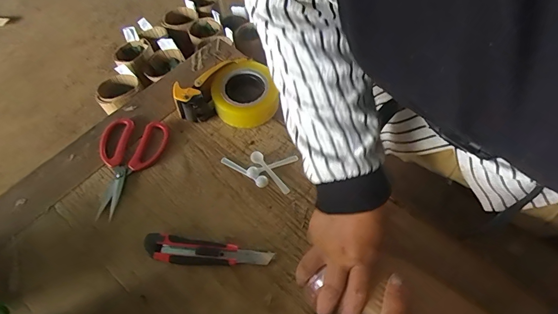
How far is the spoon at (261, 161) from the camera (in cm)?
61.0
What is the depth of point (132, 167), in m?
0.601
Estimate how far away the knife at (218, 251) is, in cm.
53.2
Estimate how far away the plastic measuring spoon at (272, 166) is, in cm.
62.0
